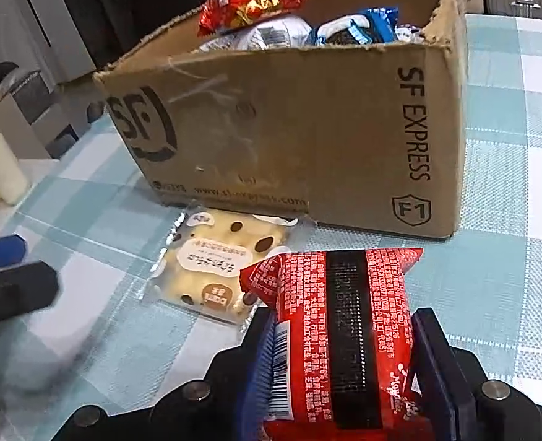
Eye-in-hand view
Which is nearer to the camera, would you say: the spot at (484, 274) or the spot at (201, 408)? the spot at (201, 408)
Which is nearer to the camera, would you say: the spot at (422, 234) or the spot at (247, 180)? the spot at (422, 234)
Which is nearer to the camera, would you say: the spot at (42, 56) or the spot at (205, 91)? the spot at (205, 91)
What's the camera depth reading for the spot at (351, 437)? around 8.3 cm
